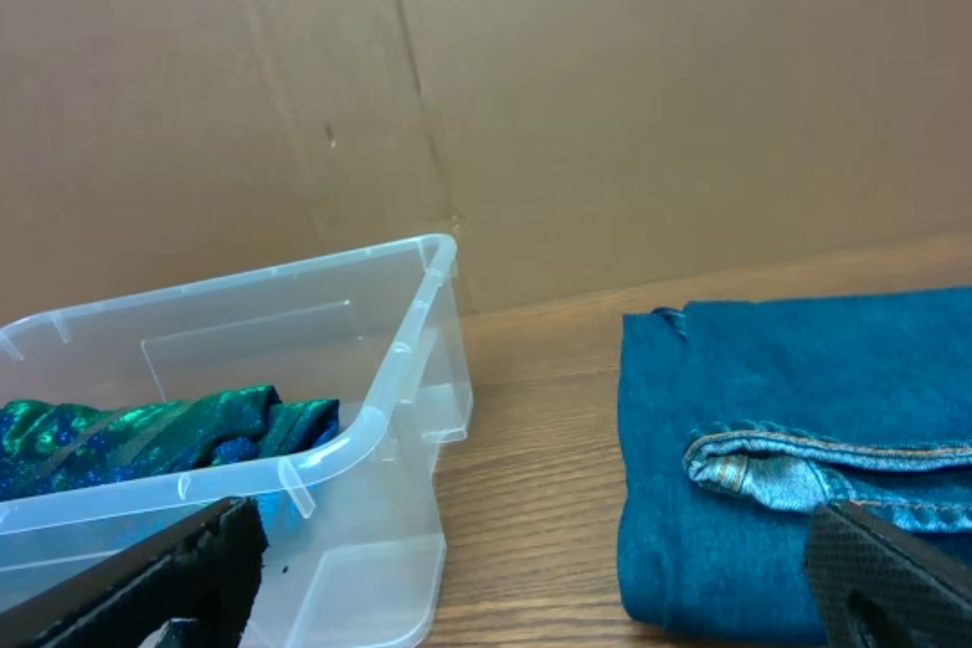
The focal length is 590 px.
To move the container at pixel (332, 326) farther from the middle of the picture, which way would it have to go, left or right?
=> Left.
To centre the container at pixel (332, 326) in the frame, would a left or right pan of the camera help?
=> Left.
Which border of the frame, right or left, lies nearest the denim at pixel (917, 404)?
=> Right.
